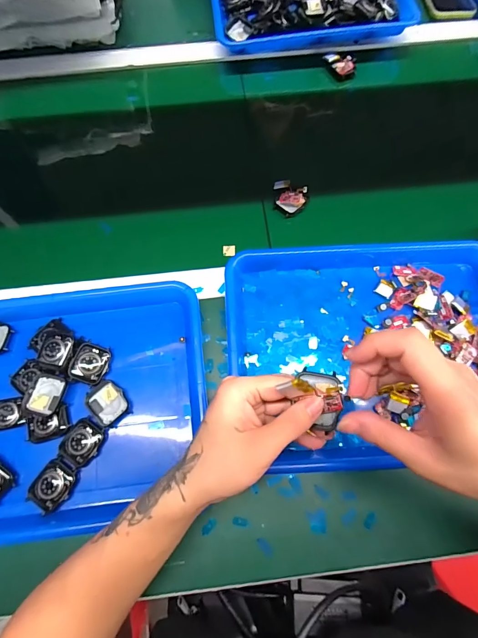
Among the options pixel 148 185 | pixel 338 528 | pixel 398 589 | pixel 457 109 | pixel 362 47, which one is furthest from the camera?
pixel 457 109

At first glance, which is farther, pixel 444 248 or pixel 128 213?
pixel 128 213

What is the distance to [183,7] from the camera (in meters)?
0.628

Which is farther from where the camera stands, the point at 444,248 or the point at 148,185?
the point at 148,185

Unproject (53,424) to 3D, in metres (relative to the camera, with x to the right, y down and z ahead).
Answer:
(-0.197, 0.111, 0.360)

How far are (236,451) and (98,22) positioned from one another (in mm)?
674

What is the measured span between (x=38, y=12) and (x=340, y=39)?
460 mm

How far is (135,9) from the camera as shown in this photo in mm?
624

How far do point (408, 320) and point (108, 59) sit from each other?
2.059 ft

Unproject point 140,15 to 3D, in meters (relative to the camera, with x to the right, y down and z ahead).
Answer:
(-0.179, -0.550, 0.616)

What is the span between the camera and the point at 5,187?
2.591 feet

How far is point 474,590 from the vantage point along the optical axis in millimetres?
555

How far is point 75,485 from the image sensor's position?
13.73 inches

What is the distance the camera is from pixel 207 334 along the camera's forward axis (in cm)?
41.0

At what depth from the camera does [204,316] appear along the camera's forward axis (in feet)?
1.367

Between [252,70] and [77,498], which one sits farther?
[252,70]

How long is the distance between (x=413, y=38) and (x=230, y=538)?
0.793 meters

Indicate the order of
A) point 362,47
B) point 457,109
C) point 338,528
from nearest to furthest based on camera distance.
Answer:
point 338,528, point 362,47, point 457,109

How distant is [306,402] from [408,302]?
0.758 feet

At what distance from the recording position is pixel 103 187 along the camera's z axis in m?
0.918

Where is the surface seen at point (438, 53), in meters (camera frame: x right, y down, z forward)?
(0.351, -0.466, 0.596)

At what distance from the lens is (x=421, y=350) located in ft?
0.674

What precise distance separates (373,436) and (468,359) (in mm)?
208
